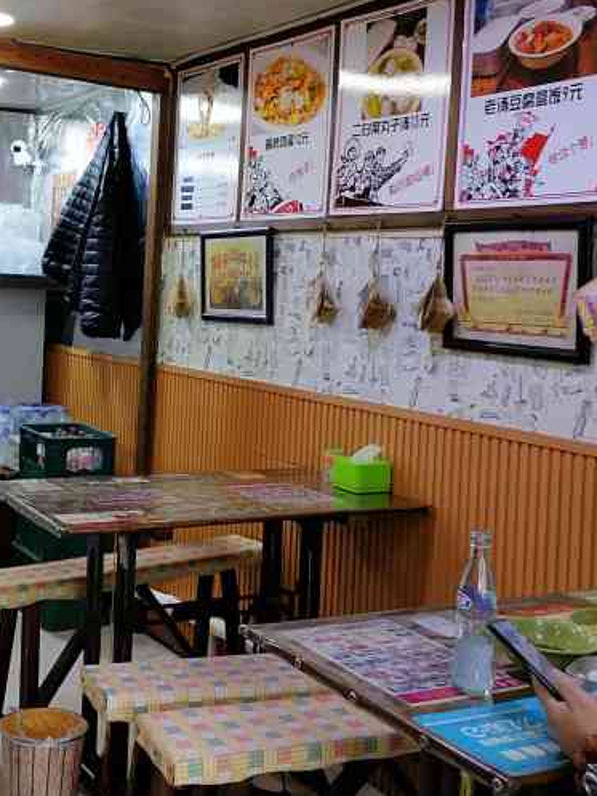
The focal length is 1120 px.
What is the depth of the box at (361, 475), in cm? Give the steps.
Edges: (329, 474), (392, 478)
Actual size ≈ 17.0 cm
Size in pixels = √((392 − 329)² + (478 − 474)²) = 63 px
Depth = focal length × actual size ÷ size in pixels = 1120 × 17.0 ÷ 63 = 302.2 cm
